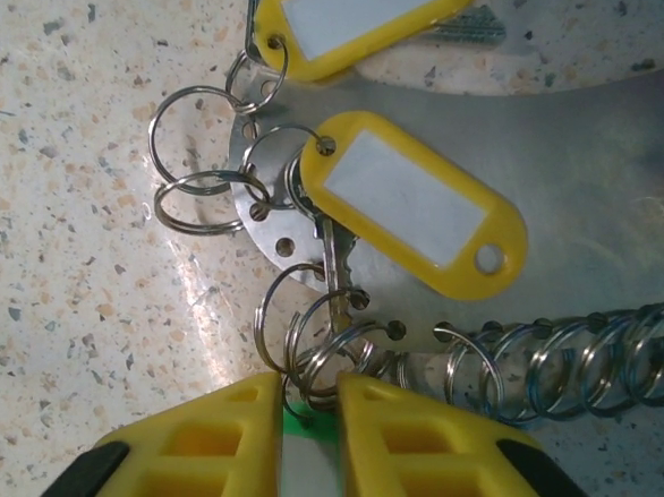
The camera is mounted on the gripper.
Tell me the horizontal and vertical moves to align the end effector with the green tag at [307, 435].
Shift it 0.000 metres left and 0.014 metres down.
